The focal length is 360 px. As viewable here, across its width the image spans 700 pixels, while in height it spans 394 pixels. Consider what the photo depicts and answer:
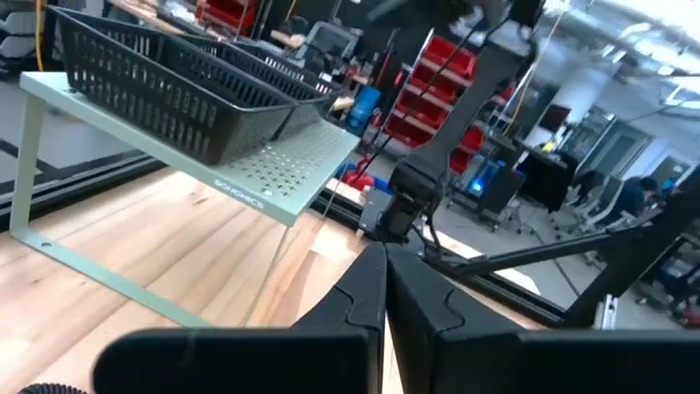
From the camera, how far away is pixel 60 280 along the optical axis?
0.301 metres

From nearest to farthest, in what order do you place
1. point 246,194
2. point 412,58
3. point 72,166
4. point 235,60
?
point 246,194 → point 235,60 → point 72,166 → point 412,58

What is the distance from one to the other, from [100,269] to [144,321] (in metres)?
0.072

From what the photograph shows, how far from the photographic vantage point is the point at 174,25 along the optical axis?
178.7 cm

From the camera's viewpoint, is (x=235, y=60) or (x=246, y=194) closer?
(x=246, y=194)

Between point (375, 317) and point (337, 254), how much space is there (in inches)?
18.53

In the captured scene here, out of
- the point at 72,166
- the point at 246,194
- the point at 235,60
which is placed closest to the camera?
the point at 246,194

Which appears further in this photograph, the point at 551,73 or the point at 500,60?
the point at 551,73

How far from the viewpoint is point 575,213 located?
4.024 meters

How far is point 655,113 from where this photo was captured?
383.9 centimetres

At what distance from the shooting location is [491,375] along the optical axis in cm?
4.1

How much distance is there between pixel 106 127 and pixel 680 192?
2.363ft

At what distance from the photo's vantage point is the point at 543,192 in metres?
3.724

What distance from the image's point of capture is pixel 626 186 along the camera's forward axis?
380.5cm

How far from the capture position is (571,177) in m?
3.591

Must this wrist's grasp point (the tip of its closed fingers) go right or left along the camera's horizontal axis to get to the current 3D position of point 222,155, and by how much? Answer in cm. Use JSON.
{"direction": "left", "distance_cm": 10.6}

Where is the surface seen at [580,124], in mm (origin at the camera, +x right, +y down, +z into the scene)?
(2604, -871, 4023)

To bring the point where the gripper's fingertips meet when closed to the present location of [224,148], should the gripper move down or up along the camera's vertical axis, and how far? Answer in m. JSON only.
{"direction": "up", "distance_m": 0.057}

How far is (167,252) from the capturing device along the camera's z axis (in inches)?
15.08

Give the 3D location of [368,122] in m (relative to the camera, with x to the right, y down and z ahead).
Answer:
(0.155, -0.802, 3.641)

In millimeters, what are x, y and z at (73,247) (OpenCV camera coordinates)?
(-267, 46, 335)

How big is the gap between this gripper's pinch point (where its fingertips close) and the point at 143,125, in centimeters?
23.5

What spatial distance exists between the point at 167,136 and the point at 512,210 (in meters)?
4.097

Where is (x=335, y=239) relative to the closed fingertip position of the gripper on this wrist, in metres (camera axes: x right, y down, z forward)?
(-0.038, 0.043, 0.456)

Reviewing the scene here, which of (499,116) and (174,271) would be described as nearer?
(174,271)

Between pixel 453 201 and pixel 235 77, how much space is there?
3.674 meters

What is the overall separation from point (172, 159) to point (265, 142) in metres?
0.087
